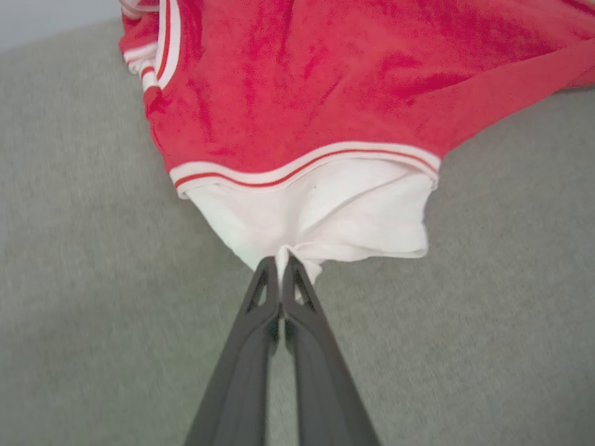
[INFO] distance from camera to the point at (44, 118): 9.2 inches.
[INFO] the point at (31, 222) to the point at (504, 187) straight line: 13.2 inches.
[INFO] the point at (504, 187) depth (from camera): 8.7 inches.
